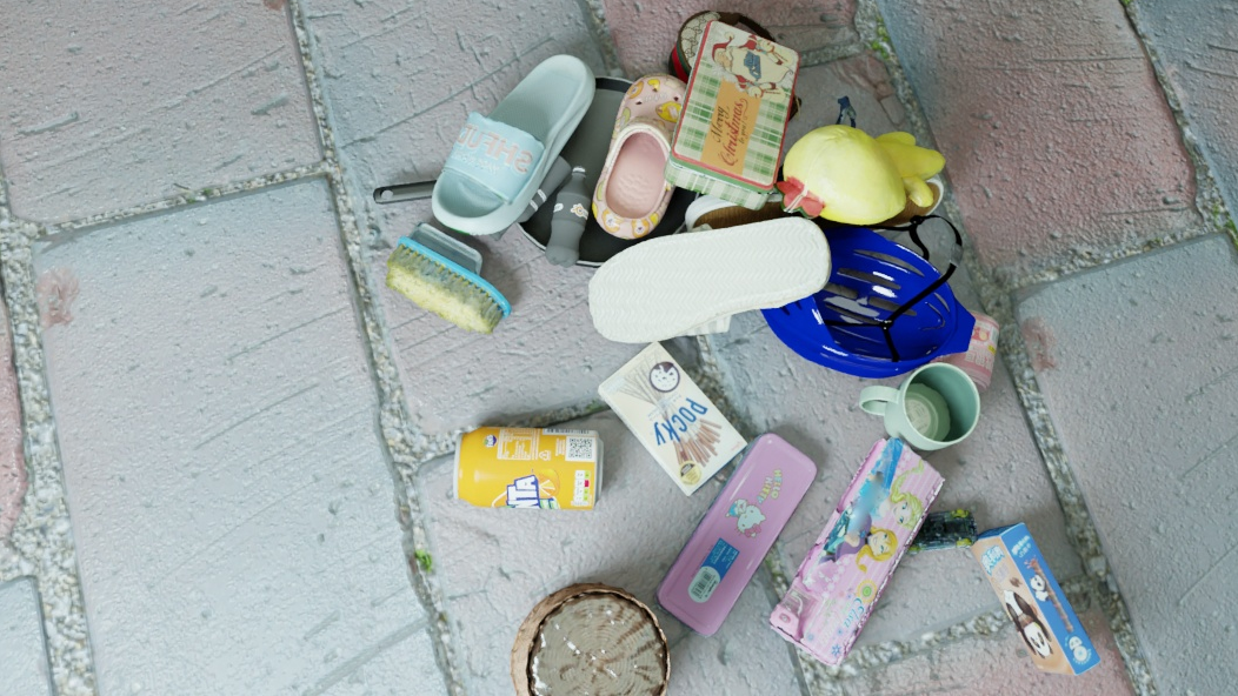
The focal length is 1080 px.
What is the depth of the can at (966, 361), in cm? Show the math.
Opposite edges: (995, 320), (963, 371)
Physical size across the line of sight ≈ 6.6 cm
Apparent size = √((995 - 963)² + (371 - 320)²) = 60 px
Distance = focal length · physical size / apparent size = 1080 · 6.6 / 60 = 118.8 cm
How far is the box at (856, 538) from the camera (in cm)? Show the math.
Opposite edges: (916, 454), (800, 649)
Physical size across the line of sight ≈ 23.0 cm
Apparent size = √((916 - 800)² + (649 - 454)²) = 227 px
Distance = focal length · physical size / apparent size = 1080 · 23.0 / 227 = 109.4 cm
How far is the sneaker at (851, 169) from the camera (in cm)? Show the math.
Opposite edges: (782, 164), (945, 164)
Physical size across the line of sight ≈ 18.2 cm
Apparent size = 945 - 782 = 163 px
Distance = focal length · physical size / apparent size = 1080 · 18.2 / 163 = 120.6 cm
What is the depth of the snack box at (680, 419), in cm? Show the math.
Opposite edges: (625, 363), (718, 471)
Physical size across the line of sight ≈ 15.0 cm
Apparent size = √((718 - 625)² + (471 - 363)²) = 143 px
Distance = focal length · physical size / apparent size = 1080 · 15.0 / 143 = 113.3 cm
